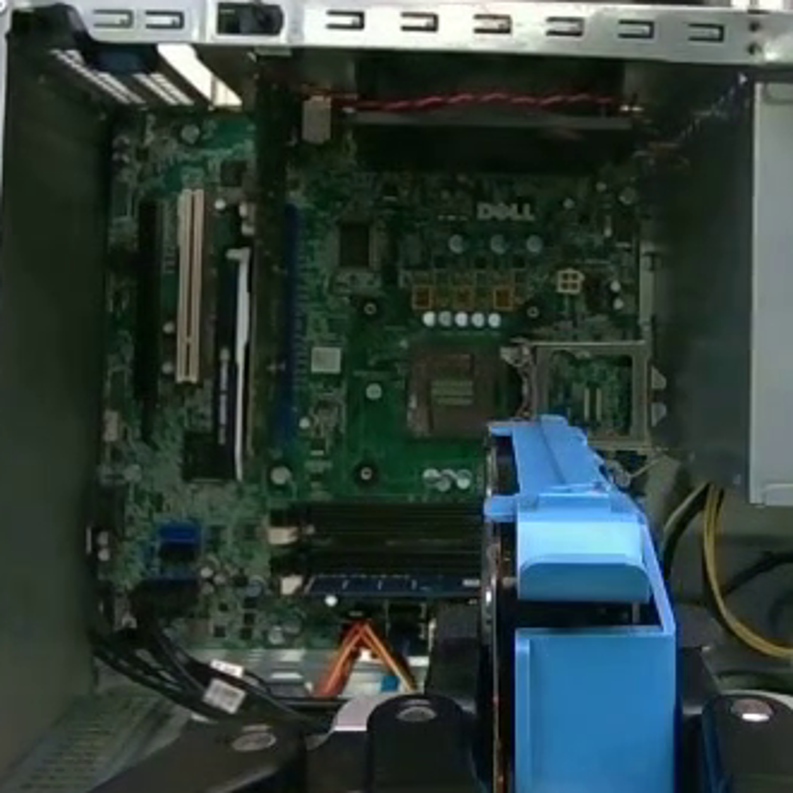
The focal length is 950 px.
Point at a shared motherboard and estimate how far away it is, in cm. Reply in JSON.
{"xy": [327, 319], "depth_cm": 43.4}
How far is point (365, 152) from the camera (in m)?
0.345
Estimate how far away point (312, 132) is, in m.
0.414
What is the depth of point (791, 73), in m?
0.301
